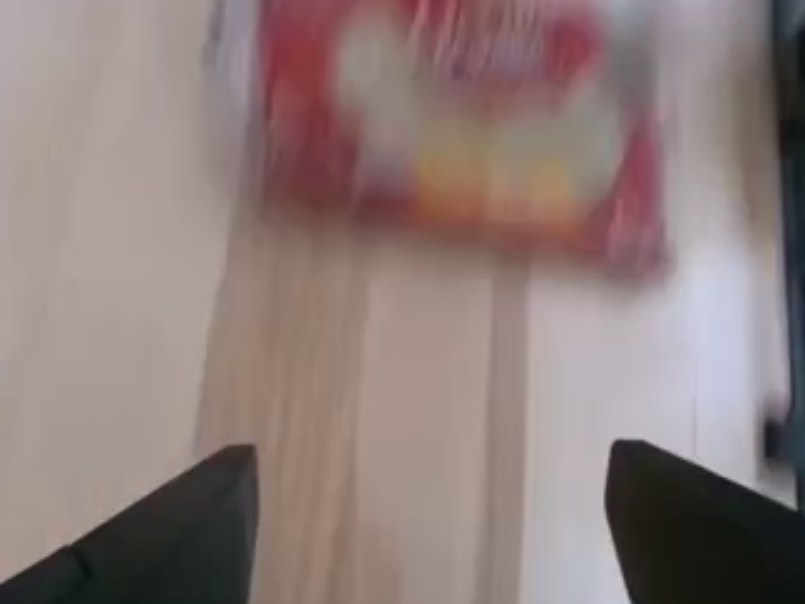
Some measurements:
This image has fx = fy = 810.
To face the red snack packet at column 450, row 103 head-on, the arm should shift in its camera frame up.
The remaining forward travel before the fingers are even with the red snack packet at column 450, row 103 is 7.9 inches.
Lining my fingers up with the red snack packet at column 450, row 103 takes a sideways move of 0.7 inches to the right.
